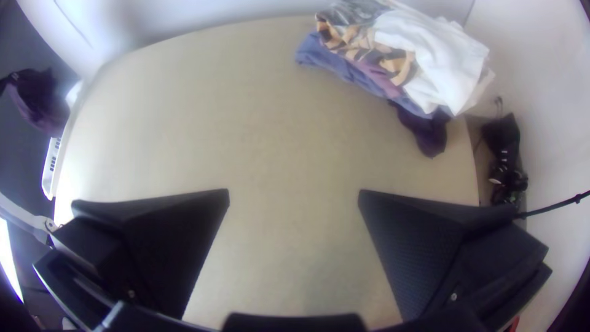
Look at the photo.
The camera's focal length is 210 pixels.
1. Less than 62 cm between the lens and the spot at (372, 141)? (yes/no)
Yes.
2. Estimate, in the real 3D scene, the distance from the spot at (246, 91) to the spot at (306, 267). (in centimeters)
31.2 cm.
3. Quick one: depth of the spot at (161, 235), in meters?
0.053 m.
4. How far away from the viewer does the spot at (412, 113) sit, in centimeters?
29.0 cm.
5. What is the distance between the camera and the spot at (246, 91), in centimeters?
37.9 cm.
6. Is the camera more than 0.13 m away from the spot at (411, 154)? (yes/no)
Yes.
